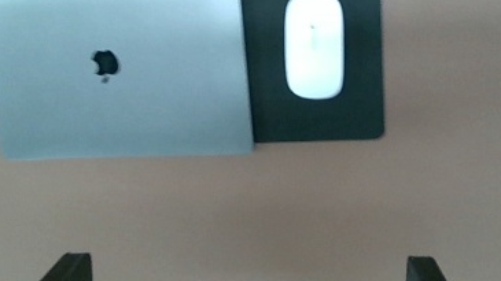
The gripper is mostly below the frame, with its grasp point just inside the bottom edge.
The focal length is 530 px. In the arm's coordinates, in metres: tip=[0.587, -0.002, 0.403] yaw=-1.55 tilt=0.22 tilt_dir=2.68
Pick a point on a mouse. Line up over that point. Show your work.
Mouse: pixel (315, 14)
Spot straight below the gripper: (314, 17)
Error right in the image ≈ 0.000 m
Error up in the image ≈ 0.003 m
Image right, in the arm's axes = (cos(yaw), sin(yaw)) = (cos(-1.55), sin(-1.55)) = (0.021, -1.000)
Image up, in the arm's axes = (-sin(yaw), cos(yaw)) = (1.000, 0.021)
Move = error right * image right + error up * image up = 0.000 * (0.021, -1.000) + 0.003 * (1.000, 0.021) = (0.003, 0.000) m
New position = tip + move = (0.587, -0.002) + (0.003, 0.000) = (0.590, -0.002) m
Distance to move = sqrt(0.003^2 + 0.000^2) = 0.003 m
Lined up already (within 0.02 m)? 0.003 < 0.02, so yes
